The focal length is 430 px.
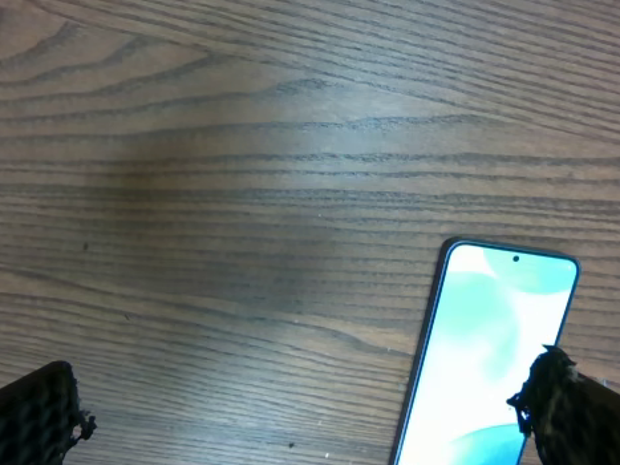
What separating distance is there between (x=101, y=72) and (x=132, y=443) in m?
0.197

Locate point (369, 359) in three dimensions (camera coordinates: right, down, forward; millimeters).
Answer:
(33, 71, 242)

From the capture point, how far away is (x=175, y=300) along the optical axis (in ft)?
0.727

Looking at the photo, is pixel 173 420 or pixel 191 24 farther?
pixel 173 420

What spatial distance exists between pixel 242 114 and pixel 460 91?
108 mm

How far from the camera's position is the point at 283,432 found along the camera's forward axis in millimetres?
246

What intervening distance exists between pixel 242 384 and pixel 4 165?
0.163m

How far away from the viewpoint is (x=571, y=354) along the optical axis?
256mm

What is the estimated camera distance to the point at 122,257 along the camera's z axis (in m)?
0.214

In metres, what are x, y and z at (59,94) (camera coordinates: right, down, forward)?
(-0.116, -0.064, 0.194)

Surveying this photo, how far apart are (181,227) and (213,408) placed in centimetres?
10.4

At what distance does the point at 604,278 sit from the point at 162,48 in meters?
0.264

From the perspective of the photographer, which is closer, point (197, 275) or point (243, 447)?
point (197, 275)

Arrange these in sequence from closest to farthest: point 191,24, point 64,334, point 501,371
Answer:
point 191,24 < point 64,334 < point 501,371

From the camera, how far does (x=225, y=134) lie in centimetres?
20.7

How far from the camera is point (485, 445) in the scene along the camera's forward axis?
10.03 inches

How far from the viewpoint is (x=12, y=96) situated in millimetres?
192

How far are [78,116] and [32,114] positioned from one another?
0.021 m

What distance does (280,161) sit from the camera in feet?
0.698

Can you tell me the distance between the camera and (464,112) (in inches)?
8.59

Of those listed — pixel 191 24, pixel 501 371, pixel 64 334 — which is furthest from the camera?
pixel 501 371

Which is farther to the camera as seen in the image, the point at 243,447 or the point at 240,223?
the point at 243,447

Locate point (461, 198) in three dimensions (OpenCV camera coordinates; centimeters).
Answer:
(7.9, -1.8, 22.8)
